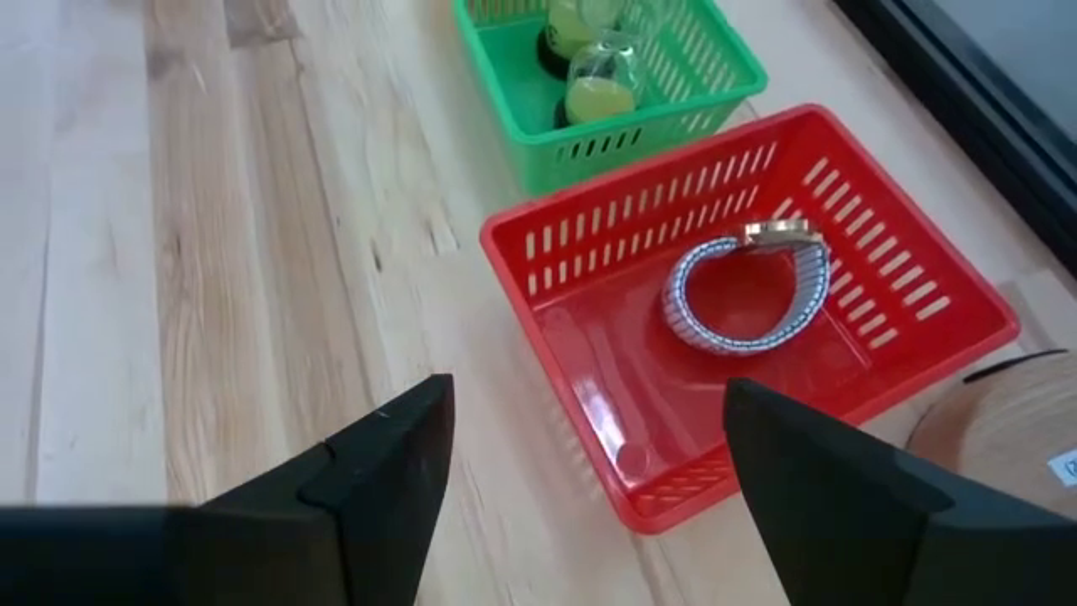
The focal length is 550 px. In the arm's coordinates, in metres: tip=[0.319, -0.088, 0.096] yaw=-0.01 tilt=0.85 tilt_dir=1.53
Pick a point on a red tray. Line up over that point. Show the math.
Red tray: pixel (584, 246)
Where the gripper would land: (552, 492)
Error right in the picture ~ 0.011 m
Error up in the picture ~ 0.090 m
Picture right, in the arm's axes = (cos(yaw), sin(yaw)) = (cos(-0.01), sin(-0.01)) = (1.000, -0.010)
Picture up, in the arm's axes = (-sin(yaw), cos(yaw)) = (0.010, 1.000)
Move = error right * picture right + error up * picture up = 0.011 * (1.000, -0.010) + 0.090 * (0.010, 1.000) = (0.012, 0.090) m
Goal = tip + move = (0.319, -0.088) + (0.012, 0.090) = (0.331, 0.002) m
Length of the move = sqrt(0.012**2 + 0.090**2) = 0.091 m
Lined up before the move (within 0.02 m)? 0.091 >= 0.02, so no
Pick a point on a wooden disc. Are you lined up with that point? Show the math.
Wooden disc: pixel (997, 430)
Where the gripper would land: (552, 492)
Error right in the picture ~ 0.154 m
Error up in the picture ~ 0.018 m
Picture right, in the arm's axes = (cos(yaw), sin(yaw)) = (cos(-0.01), sin(-0.01)) = (1.000, -0.010)
Picture up, in the arm's axes = (-sin(yaw), cos(yaw)) = (0.010, 1.000)
Move = error right * picture right + error up * picture up = 0.154 * (1.000, -0.010) + 0.018 * (0.010, 1.000) = (0.154, 0.016) m
Goal = tip + move = (0.319, -0.088) + (0.154, 0.016) = (0.473, -0.072) m
Length of the move = sqrt(0.154**2 + 0.016**2) = 0.155 m
Lined up (within 0.02 m)? 0.155 >= 0.02, so no
